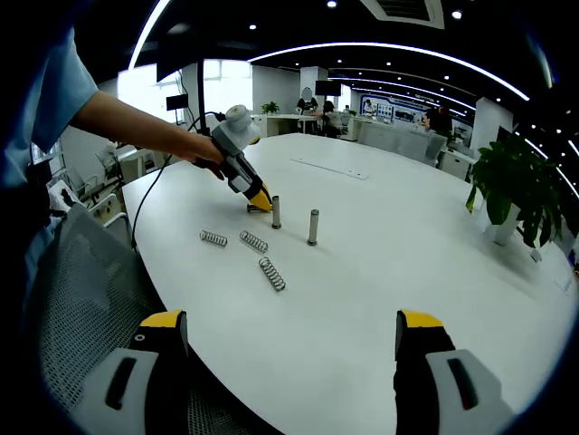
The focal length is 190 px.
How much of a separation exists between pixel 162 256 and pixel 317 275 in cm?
25.2

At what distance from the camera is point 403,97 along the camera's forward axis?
4.684 meters

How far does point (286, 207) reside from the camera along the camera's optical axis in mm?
396

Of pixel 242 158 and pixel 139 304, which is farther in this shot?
pixel 242 158

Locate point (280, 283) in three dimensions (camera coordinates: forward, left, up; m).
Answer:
(0.226, 0.016, -0.071)

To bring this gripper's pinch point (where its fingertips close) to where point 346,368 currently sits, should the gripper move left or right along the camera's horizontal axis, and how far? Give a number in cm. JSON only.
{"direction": "right", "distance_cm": 4.8}

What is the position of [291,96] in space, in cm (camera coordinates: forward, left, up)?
(537.0, 3.7, 428.8)

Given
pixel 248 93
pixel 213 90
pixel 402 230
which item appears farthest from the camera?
pixel 248 93

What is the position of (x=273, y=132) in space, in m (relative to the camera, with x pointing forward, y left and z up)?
(3.678, 0.403, 1.930)

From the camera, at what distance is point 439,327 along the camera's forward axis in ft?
0.217

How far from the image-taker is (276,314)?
0.200 metres

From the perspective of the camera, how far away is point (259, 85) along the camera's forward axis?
439.1 cm

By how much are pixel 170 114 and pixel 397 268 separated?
488.4 cm

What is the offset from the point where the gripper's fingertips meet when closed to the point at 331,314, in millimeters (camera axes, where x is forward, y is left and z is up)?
(74, -40, -41)

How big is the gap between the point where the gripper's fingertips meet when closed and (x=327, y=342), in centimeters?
8.2

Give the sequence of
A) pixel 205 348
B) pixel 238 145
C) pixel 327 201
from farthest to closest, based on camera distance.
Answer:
1. pixel 327 201
2. pixel 238 145
3. pixel 205 348

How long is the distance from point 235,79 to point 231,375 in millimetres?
5658

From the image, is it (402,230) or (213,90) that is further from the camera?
(213,90)

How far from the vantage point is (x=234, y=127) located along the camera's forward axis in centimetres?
26.7

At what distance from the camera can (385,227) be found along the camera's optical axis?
1.124 ft

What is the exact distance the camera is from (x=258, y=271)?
252 mm

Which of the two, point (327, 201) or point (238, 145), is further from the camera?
point (327, 201)

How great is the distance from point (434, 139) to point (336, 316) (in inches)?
67.42

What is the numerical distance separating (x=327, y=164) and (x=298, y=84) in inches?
256.11

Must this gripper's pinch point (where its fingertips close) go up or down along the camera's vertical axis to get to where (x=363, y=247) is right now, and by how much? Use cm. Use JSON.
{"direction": "up", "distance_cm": 2.4}

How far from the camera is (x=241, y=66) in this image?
373.8cm

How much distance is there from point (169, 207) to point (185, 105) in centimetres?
431.1
